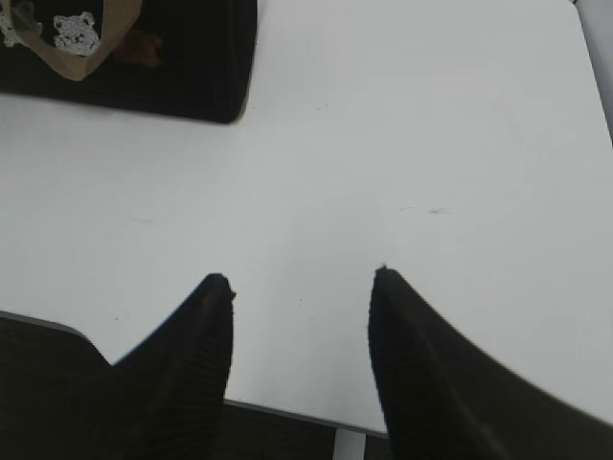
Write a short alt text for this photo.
Two dark gripper fingers reach over a mostly empty white surface.

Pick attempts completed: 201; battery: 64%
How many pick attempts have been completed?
201 pick attempts have been completed.

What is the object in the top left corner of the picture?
A black item with a tan, strap-like band

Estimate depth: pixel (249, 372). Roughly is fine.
About 331 mm

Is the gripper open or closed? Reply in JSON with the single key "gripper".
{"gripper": "open"}

